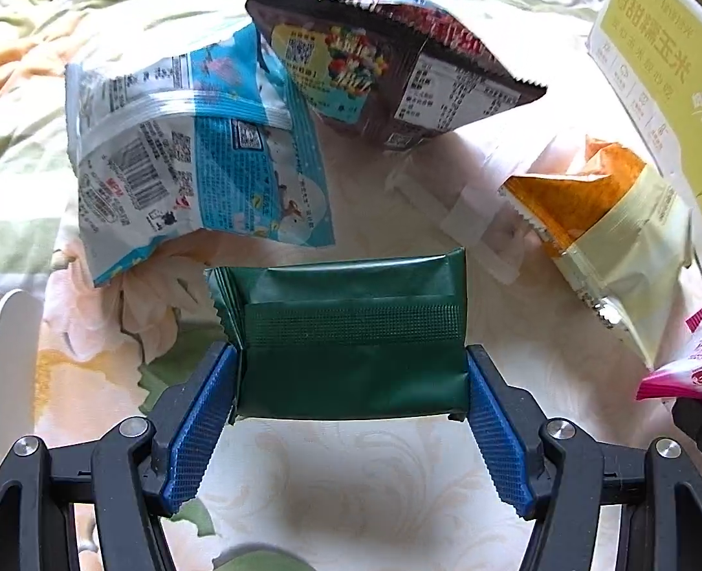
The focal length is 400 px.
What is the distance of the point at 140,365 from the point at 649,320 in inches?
9.04

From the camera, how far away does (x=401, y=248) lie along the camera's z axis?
18.9 centimetres

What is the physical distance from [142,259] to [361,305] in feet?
0.38

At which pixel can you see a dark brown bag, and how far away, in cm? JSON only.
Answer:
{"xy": [387, 59], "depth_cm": 14.0}

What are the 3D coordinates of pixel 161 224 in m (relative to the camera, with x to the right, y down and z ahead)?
(-0.082, -0.025, 0.157)

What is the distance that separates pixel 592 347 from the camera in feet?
0.59

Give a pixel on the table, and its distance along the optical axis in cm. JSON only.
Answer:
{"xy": [349, 531], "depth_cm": 14.2}

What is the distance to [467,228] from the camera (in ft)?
0.60

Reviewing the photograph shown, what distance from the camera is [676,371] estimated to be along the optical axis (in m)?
0.15

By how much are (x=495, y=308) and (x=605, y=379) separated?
0.246 feet

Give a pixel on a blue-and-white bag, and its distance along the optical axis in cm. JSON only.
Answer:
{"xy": [195, 156], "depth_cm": 13.8}

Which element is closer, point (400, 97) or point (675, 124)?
point (400, 97)

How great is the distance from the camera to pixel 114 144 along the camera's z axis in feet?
0.42

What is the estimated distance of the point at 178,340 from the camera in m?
0.17

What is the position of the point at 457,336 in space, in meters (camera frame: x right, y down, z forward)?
(0.029, 0.014, 0.106)

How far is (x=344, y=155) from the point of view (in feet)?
0.66

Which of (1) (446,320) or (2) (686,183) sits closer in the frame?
(1) (446,320)

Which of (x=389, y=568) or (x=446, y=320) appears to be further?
(x=389, y=568)

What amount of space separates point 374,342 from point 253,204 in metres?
0.08

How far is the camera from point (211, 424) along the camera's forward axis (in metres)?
0.09

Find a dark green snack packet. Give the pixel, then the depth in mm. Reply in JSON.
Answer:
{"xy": [349, 338], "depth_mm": 108}
